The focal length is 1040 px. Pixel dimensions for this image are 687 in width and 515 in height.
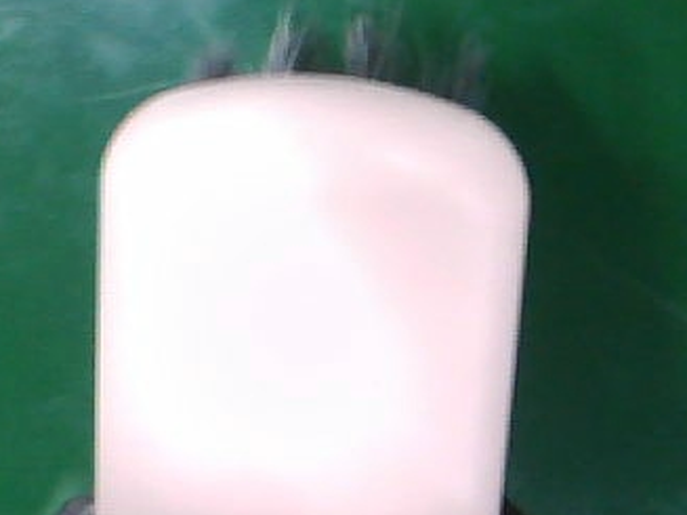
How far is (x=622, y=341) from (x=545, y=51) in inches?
1.91

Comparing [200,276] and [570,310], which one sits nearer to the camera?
[200,276]

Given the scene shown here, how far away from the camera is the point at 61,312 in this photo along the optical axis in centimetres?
17.5

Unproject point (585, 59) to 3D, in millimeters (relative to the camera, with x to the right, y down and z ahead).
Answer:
(35, -29, 155)

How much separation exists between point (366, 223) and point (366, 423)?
19 millimetres

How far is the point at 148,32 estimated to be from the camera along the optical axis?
158 millimetres

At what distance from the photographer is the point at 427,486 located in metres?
0.100

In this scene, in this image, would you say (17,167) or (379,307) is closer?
(379,307)

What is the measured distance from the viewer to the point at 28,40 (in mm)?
160

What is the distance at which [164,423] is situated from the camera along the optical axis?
9.8cm

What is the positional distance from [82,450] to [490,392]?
4.10 inches

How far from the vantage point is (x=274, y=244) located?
0.310 ft

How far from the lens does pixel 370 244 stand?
0.312 feet

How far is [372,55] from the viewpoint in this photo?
0.156 metres

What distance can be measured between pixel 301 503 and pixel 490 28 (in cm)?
8.4

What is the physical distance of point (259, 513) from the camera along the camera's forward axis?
97 millimetres

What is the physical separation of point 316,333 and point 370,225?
0.011 m

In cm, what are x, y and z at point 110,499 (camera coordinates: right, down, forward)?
(-2.4, 2.5, 10.4)

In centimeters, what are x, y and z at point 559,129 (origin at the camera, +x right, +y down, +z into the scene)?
(3.2, -1.9, 15.9)

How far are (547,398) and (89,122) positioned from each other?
0.287 feet
